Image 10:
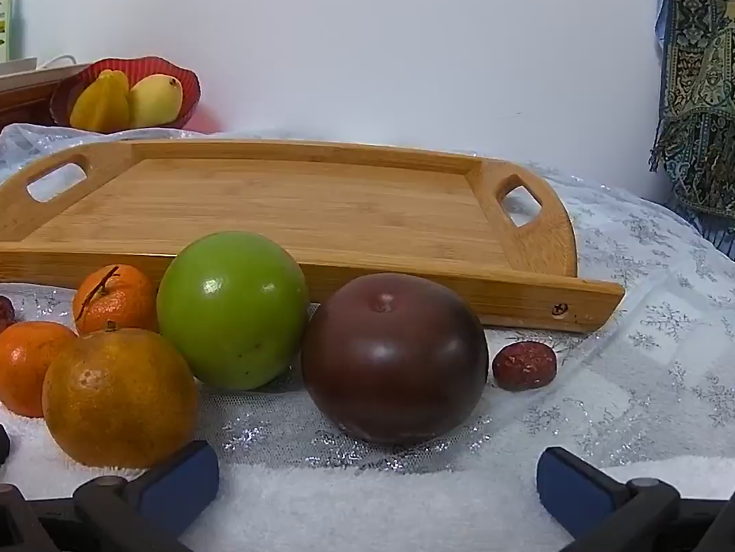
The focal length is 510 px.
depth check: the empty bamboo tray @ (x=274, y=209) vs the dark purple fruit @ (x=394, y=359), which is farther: The empty bamboo tray.
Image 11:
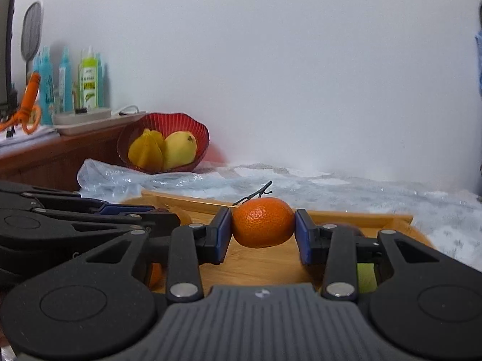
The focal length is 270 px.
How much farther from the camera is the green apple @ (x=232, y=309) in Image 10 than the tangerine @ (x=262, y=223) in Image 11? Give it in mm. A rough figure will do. 34 mm.
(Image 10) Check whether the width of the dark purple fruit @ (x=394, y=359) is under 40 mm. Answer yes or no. No.
